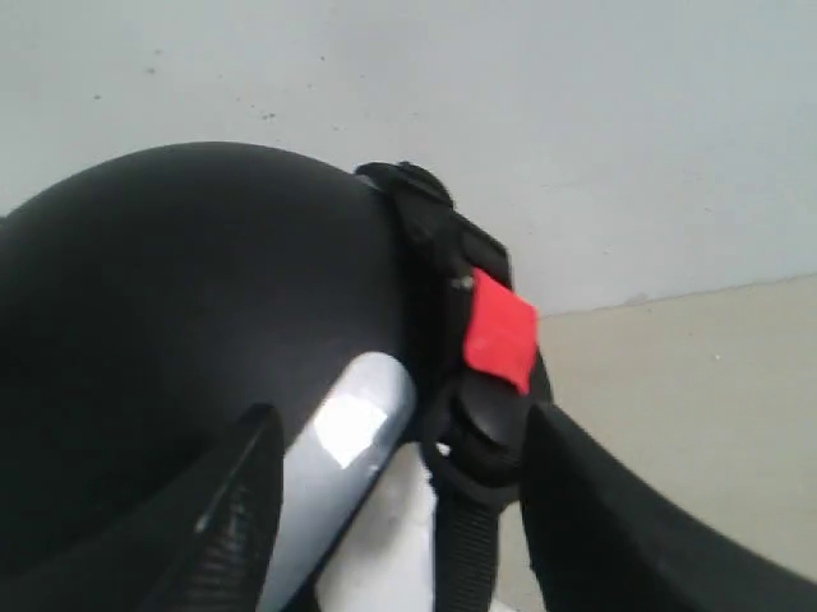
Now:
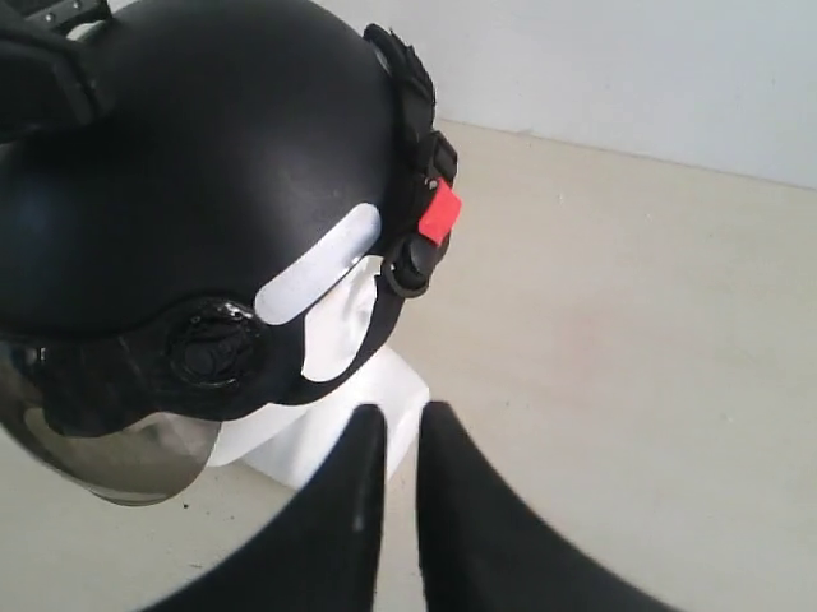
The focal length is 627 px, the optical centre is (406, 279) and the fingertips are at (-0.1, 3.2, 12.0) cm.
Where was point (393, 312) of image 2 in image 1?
[481, 539]
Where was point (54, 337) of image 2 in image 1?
out of view
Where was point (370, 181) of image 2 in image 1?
[377, 319]
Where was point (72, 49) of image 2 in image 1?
out of view
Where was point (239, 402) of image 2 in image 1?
out of view
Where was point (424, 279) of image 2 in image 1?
[516, 458]
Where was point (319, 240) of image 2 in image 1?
[308, 422]
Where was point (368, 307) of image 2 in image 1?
[427, 541]
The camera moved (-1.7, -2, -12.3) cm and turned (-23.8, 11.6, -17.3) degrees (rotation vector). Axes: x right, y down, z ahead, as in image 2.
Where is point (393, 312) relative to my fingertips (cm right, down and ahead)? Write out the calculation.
Same point in image 1: (481, 539)
Lens distortion: small
With the camera's turn undone = (481, 539) rotated by (23.8, -11.6, 17.3) degrees = (316, 259)
Disparity in x = 316 − 393 = -77 px
Pixels from centre = 316 − 406 = -90 px
Depth = (focal length × move right − pixels from centre × move ahead) ÷ disparity = (627 × (-1.7) − (-90) × (-12.3)) ÷ (-77) = (-1065.9 − 1107) ÷ (-77) = -2172.9 ÷ (-77) = 28.2 cm
Right of the camera = (x − centre x) × depth ÷ focal length = (393 − 406) × 28.2 ÷ 627 = -0.6 cm
Down from the camera = (y − centre y) × depth ÷ focal length = (312 − 279) × 28.2 ÷ 627 = 1.5 cm
Offset = (right, down, depth) − fingertips = (-0.6, 1.5, 28.2) − (-0.1, 3.2, 12.0) = (-0.5, -1.7, 16.2) cm
Would the fingertips close on that exact spot? no
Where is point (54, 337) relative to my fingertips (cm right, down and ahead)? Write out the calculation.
Same point in image 1: out of view, so can't triangulate
Depth by eye ≈ 24.8 cm
Right of the camera = (x − centre x) × depth ÷ focal length = (54 − 406) × 24.8 ÷ 627 = -13.9 cm
Down from the camera = (y − centre y) × depth ÷ focal length = (337 − 279) × 24.8 ÷ 627 = 2.3 cm
Offset = (right, down, depth) − fingertips = (-13.9, 2.3, 24.8) − (-0.1, 3.2, 12.0) = (-13.8, -0.9, 12.8) cm
Would the fingertips close on that exact spot? no
